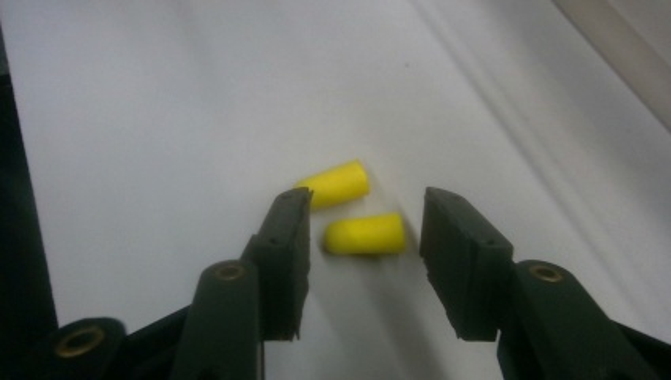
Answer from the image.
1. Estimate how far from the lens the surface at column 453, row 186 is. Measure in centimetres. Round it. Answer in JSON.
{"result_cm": 12}
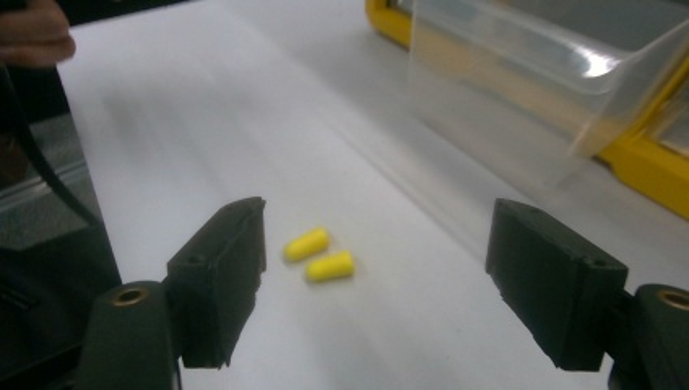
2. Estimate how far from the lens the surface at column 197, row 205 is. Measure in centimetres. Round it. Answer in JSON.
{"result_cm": 22}
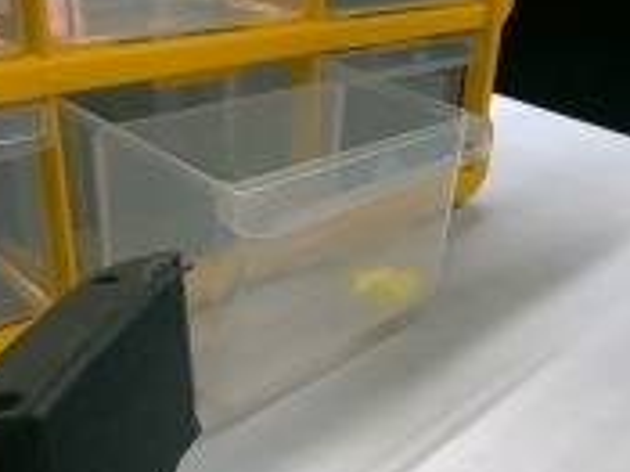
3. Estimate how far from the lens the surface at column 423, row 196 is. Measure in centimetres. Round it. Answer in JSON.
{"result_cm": 29}
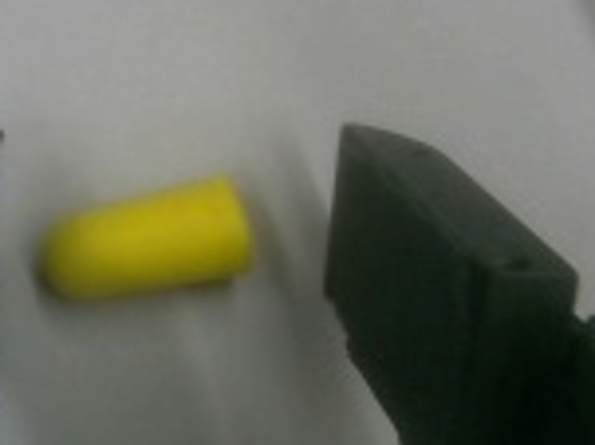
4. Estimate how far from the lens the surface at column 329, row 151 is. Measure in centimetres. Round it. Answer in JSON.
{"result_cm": 12}
